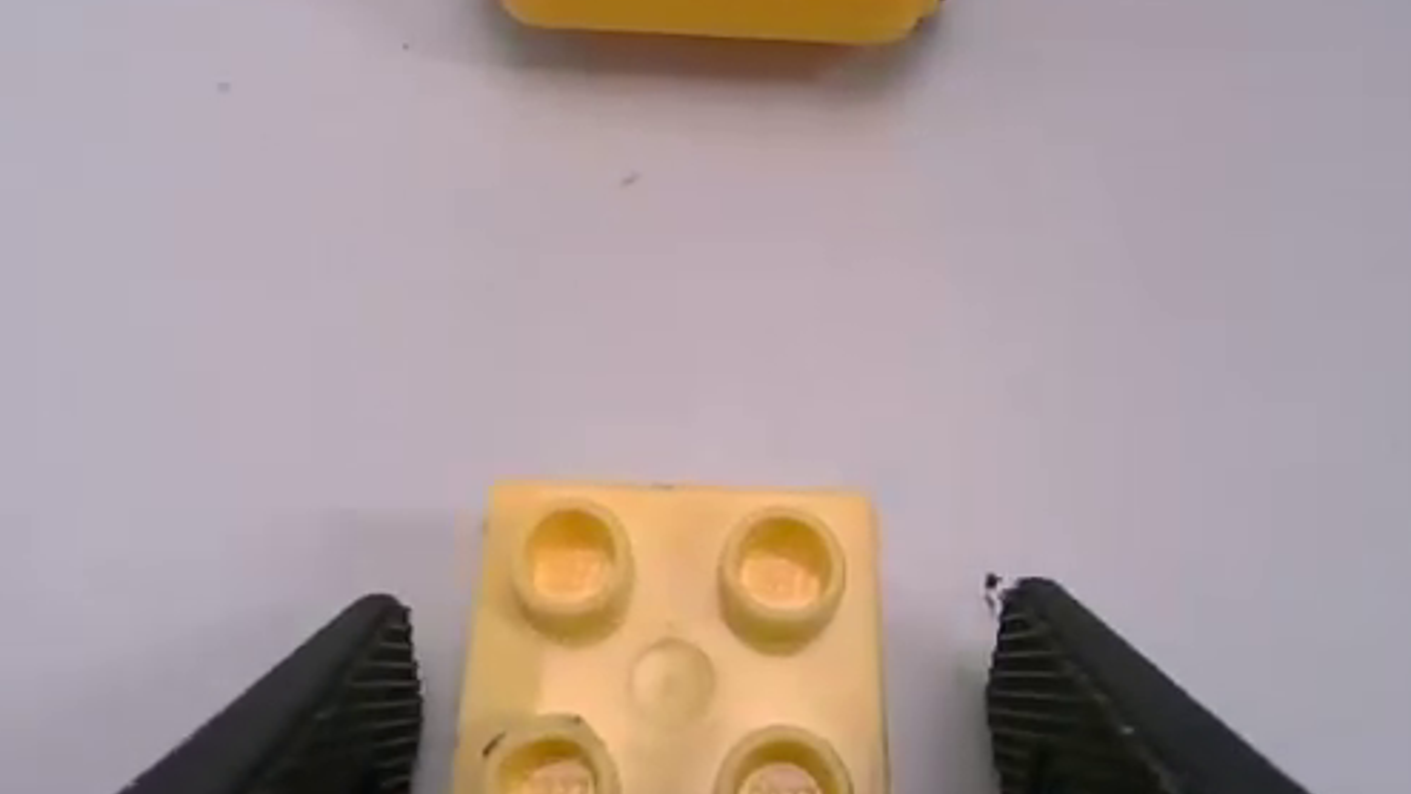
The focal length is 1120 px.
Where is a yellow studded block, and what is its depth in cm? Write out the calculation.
Location: (672, 718)
Opposite edges: (464, 701), (881, 701)
Span in pixels = 881 - 464 = 417 px
Physical span ≈ 3.1 cm
Distance from the camera = focal length * physical span / span in pixels = 1120 * 3.1 / 417 = 8.3 cm
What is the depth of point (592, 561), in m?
0.090
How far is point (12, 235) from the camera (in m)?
0.131
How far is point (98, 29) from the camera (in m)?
0.149
